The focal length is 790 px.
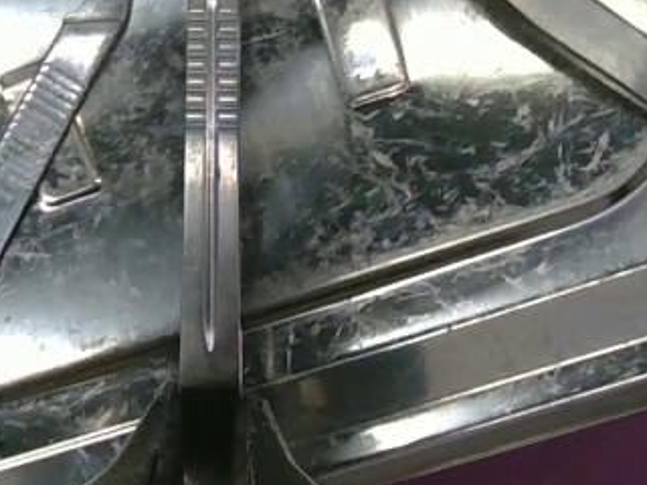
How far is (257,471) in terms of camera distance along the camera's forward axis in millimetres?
103

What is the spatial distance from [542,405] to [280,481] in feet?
0.248

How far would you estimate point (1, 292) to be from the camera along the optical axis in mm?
148

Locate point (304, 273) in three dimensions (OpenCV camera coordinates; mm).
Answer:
(-4, 6, 151)

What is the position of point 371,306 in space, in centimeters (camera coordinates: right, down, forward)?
(0.9, 1.2, 15.2)

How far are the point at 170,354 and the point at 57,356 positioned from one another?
0.023 m

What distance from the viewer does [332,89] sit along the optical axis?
0.145m

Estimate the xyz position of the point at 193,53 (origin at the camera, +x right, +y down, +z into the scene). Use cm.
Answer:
(-2.3, -3.3, 14.0)

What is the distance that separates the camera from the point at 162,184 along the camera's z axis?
146mm

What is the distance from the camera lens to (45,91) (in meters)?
0.141

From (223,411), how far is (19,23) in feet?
0.259

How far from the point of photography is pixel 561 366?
0.156 m

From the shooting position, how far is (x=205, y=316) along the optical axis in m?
0.140

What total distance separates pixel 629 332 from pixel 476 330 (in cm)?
2.9

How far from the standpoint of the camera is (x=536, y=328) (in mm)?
154

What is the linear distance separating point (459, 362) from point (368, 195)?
3.7cm

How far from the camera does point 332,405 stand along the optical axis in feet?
0.509

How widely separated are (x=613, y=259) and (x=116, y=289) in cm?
9.4
